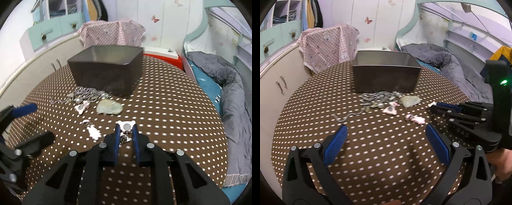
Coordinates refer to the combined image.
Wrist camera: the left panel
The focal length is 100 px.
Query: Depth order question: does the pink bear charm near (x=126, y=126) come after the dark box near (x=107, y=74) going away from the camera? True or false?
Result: false
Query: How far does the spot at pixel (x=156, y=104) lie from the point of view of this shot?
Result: 0.164 meters
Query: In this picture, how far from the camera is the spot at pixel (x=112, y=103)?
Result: 0.161 meters
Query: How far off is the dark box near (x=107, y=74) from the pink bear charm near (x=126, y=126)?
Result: 0.086 meters
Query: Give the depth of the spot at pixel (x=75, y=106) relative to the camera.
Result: 0.161 meters
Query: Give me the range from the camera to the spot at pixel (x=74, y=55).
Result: 0.183 meters
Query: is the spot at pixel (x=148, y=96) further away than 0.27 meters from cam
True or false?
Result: false
